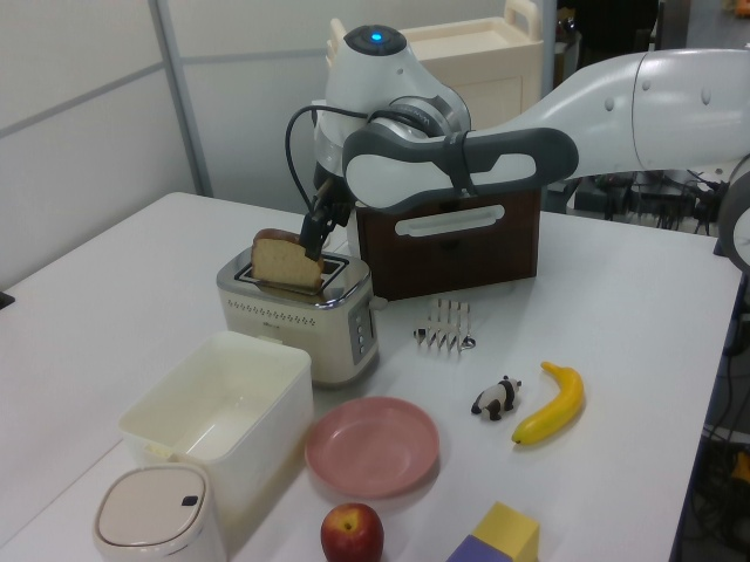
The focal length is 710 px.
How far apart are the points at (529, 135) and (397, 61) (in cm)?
19.8
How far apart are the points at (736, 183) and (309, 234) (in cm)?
53.7
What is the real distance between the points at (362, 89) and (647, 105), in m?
0.313
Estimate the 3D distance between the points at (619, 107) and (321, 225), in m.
0.428
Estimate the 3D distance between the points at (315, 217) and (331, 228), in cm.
4.6
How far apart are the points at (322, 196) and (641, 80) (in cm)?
44.7
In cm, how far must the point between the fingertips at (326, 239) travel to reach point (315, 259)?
4.7
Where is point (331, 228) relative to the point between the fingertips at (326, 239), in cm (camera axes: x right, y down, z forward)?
1.2, -1.0, -7.7
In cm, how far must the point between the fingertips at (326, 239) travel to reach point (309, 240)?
8.3
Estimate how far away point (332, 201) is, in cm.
95.6
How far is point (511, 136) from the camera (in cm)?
68.0
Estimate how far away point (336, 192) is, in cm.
94.1
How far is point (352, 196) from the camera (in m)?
0.950
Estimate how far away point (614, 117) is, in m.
0.653
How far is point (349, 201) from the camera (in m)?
0.957
